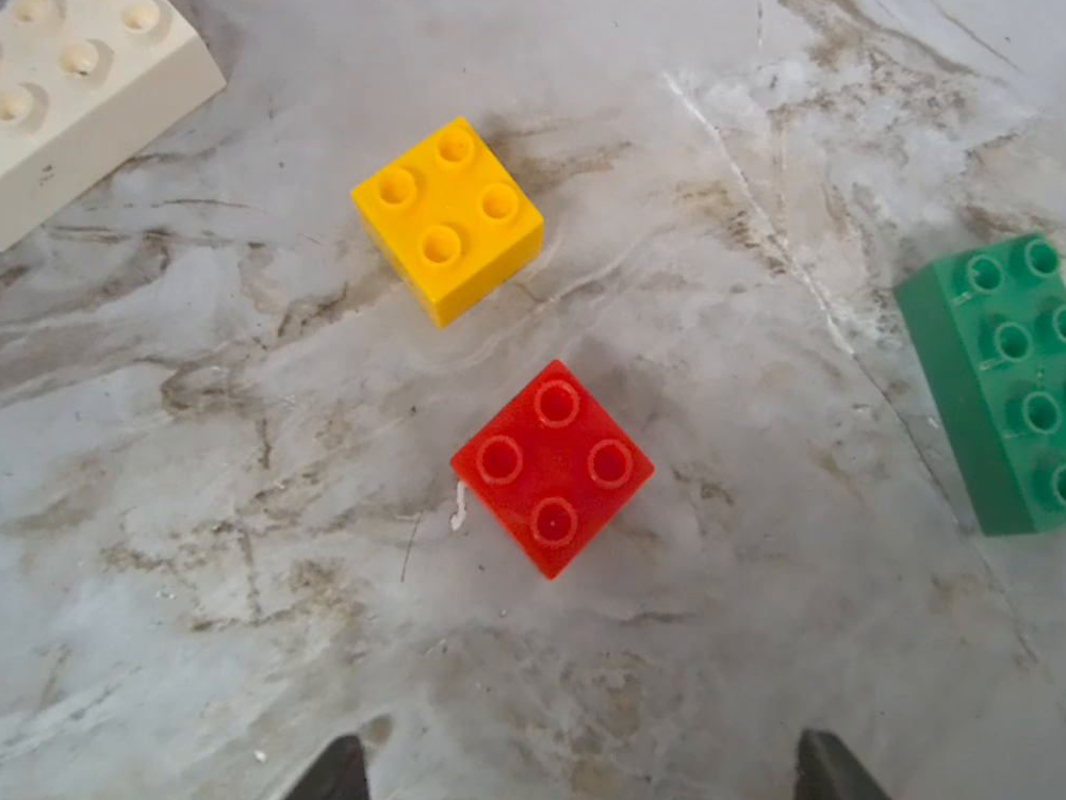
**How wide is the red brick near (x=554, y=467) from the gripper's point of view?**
31 mm

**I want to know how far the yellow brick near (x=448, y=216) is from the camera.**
162 mm

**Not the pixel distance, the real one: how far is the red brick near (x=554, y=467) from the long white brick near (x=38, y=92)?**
135 mm

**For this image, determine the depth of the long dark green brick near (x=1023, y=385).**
169 mm

